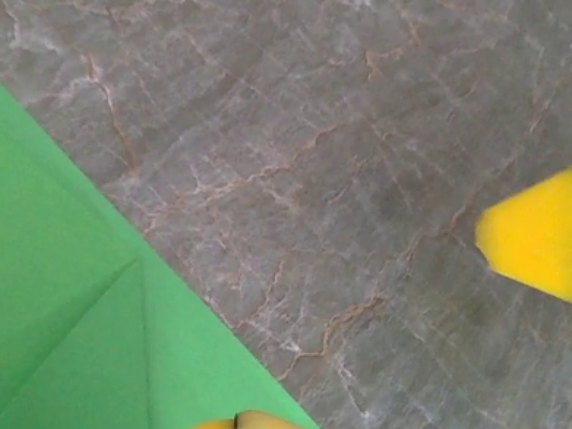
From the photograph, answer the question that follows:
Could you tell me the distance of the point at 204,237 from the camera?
17.6 cm

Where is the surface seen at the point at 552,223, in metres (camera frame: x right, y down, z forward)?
(0.063, 0.002, 0.143)

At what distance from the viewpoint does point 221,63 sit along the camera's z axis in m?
0.201

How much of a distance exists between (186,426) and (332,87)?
0.434 ft

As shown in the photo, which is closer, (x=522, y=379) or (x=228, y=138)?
(x=228, y=138)

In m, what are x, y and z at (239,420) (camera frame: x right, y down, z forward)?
(-0.007, 0.032, 0.087)

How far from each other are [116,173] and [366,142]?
95 mm

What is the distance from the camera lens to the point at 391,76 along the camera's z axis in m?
0.236

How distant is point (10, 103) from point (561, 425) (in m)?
0.217

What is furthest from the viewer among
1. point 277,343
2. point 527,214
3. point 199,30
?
point 199,30

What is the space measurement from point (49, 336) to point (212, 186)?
0.221 feet

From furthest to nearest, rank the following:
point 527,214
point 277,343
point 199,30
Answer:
1. point 199,30
2. point 277,343
3. point 527,214

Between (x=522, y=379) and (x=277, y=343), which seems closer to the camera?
(x=277, y=343)

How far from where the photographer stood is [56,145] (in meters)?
0.165

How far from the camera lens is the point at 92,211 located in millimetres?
163

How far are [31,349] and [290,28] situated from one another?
0.147 meters

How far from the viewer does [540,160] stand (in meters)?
0.260

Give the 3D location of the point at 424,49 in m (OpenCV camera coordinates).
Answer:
(0.058, -0.070, 0.251)

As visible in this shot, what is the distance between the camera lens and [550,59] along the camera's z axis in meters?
0.289

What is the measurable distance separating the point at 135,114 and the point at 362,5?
0.376 ft

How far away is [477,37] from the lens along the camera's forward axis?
269mm

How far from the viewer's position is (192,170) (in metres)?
0.182
